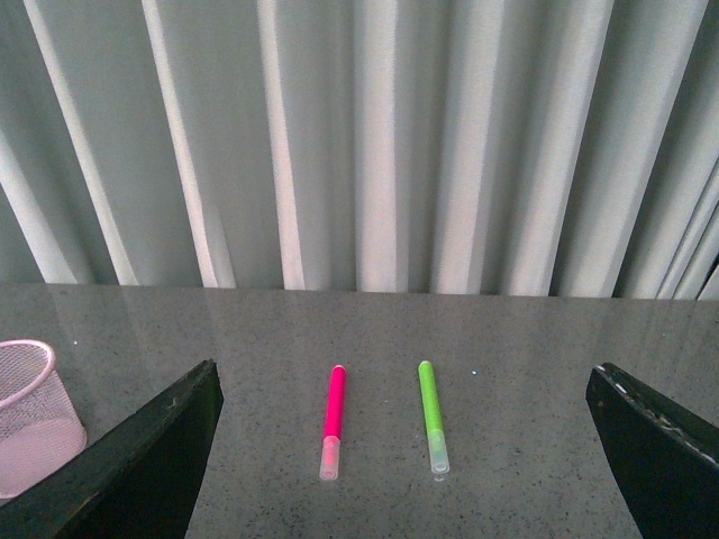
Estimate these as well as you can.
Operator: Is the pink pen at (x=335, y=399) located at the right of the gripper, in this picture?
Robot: No.
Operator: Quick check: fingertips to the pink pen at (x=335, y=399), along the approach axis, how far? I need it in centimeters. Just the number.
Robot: 25.2
